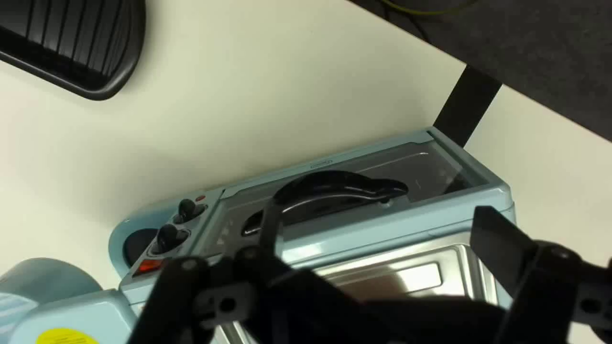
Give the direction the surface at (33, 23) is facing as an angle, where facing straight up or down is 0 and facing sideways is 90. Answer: approx. 1°
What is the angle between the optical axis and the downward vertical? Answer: approx. 23°
